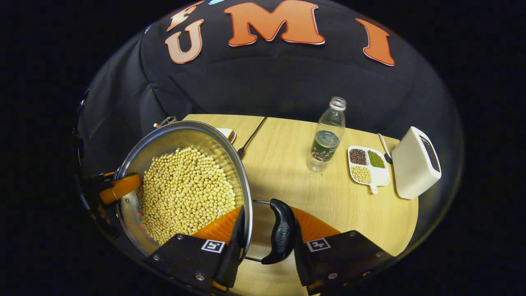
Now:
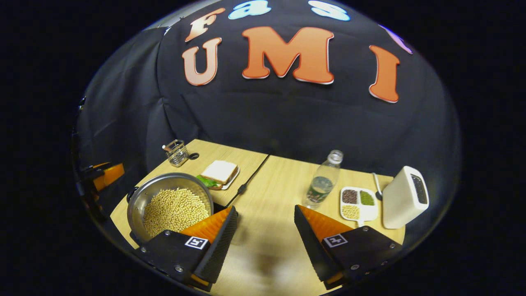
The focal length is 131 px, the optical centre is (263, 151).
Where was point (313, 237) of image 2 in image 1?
on the gripper
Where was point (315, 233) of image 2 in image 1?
on the gripper
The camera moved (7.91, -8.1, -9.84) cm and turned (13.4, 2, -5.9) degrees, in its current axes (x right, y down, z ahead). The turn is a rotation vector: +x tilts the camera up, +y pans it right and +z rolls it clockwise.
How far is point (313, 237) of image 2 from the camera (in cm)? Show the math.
Same point in image 1: it moves with the camera, so can't triangulate
Depth ≈ 7.5 cm
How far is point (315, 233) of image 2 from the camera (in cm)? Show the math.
Same point in image 1: it moves with the camera, so can't triangulate
Depth ≈ 7.7 cm
